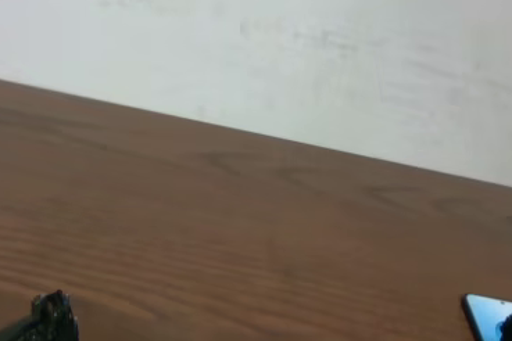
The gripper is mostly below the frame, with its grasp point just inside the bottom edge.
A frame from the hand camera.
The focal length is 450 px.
What's the horizontal offset of the phone at x=486, y=309 from the tool tip in this view (cm)? Reply in plain English.

Roughly 17.4 cm to the right for the phone at x=486, y=309.

